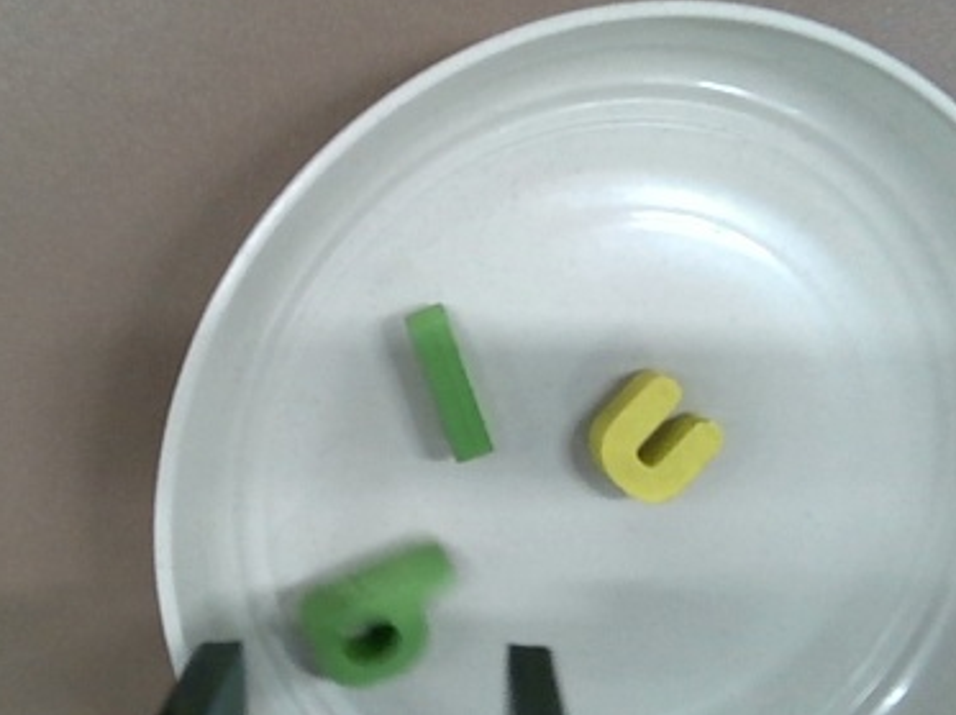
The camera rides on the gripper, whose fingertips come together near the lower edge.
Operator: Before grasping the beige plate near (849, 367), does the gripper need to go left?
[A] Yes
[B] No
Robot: B
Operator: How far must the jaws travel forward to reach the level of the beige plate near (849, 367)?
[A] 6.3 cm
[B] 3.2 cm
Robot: A
